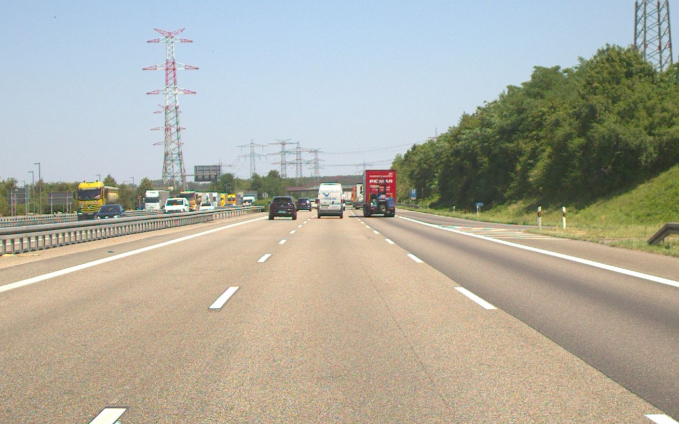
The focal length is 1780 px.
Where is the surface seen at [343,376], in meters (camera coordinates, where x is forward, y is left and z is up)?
(15.08, -0.04, -1.39)

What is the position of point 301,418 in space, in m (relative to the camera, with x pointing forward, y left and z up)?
(12.25, 0.26, -1.41)

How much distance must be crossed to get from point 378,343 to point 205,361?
107 inches

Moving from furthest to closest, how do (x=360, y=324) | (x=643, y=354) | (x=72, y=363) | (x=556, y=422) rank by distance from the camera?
(x=360, y=324) > (x=643, y=354) > (x=72, y=363) > (x=556, y=422)

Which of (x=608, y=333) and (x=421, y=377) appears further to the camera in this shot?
(x=608, y=333)

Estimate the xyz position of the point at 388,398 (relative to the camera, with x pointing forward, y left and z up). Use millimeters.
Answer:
(13425, -366, -1399)

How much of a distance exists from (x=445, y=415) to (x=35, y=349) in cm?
623

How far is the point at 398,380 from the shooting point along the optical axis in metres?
14.7

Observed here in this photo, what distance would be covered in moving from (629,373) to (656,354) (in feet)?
6.42

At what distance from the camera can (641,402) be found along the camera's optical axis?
43.4ft

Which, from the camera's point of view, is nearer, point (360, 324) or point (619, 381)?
point (619, 381)

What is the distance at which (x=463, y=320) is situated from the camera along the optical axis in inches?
857

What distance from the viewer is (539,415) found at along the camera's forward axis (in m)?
12.4

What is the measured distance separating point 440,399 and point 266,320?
27.1 ft

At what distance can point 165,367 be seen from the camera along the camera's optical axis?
15649 mm

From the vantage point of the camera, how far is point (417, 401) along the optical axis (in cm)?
1319

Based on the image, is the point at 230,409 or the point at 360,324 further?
the point at 360,324

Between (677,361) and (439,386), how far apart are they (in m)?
3.21

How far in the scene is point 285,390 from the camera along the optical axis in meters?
14.1

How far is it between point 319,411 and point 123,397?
1.72m

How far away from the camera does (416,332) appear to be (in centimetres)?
1974

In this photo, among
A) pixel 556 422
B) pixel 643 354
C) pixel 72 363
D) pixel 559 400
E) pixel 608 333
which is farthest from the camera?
pixel 608 333

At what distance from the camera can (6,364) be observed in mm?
15920
